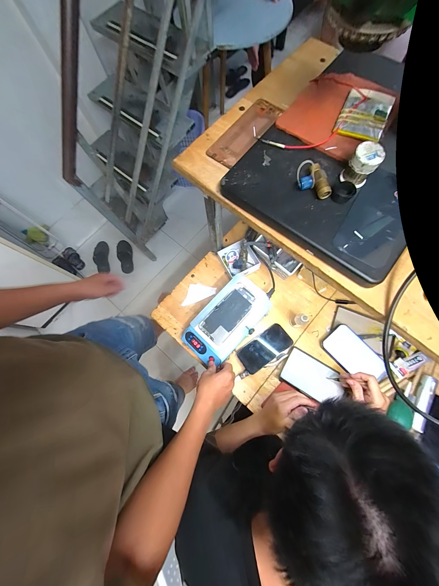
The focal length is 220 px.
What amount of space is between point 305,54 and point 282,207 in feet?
1.067

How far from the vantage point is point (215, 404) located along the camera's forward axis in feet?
1.546

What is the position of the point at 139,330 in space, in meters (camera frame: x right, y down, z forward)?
(-0.293, 0.137, 0.803)

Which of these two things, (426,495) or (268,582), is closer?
(426,495)

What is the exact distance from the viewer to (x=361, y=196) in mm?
295

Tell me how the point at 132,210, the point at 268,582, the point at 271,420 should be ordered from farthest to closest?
1. the point at 132,210
2. the point at 271,420
3. the point at 268,582

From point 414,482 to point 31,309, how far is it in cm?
64.3

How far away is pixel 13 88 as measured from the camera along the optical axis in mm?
1185

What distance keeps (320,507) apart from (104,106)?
1.735 m

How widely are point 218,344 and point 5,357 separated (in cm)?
37.8

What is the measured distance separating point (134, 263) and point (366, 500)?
1.575m

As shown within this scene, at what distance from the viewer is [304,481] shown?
24.8 centimetres

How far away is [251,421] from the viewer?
0.588 meters

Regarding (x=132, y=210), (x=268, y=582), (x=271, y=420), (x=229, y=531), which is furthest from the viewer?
(x=132, y=210)

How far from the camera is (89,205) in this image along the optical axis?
1.752 m

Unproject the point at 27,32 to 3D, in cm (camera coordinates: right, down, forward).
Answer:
(-84.8, -114.7, 96.2)

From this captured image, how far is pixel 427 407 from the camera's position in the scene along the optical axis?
54.2 centimetres

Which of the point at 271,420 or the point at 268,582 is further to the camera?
the point at 271,420

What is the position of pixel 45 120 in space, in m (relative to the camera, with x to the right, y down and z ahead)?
(-1.092, -1.082, 1.376)

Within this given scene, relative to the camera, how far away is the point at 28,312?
0.446 meters

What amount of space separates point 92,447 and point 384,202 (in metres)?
0.484

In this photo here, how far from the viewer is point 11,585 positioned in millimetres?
145

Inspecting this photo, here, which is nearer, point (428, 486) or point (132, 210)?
point (428, 486)
